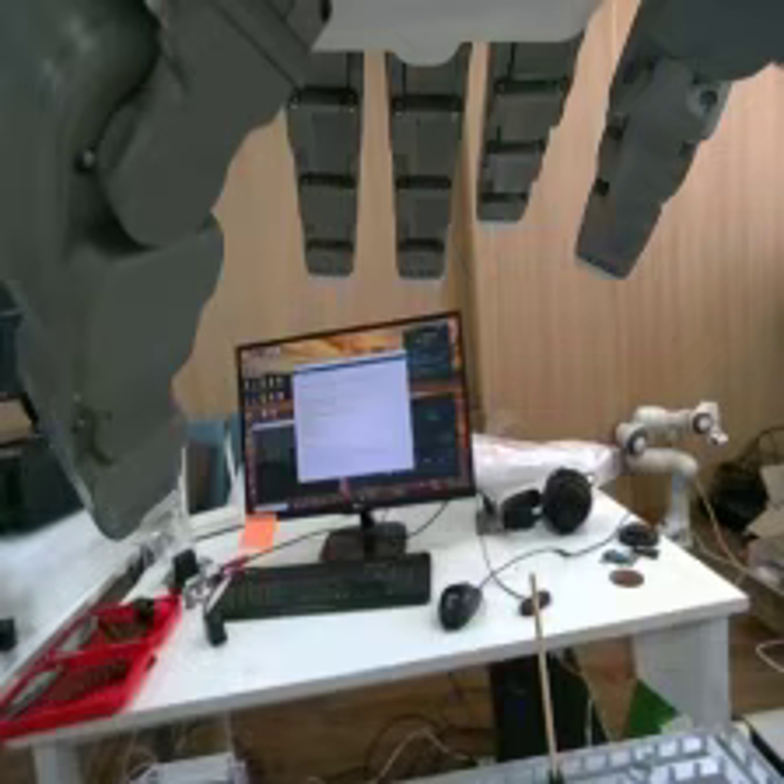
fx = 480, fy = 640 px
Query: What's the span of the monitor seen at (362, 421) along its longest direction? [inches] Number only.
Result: 20.5
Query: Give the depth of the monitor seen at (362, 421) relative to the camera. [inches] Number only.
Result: 43.4
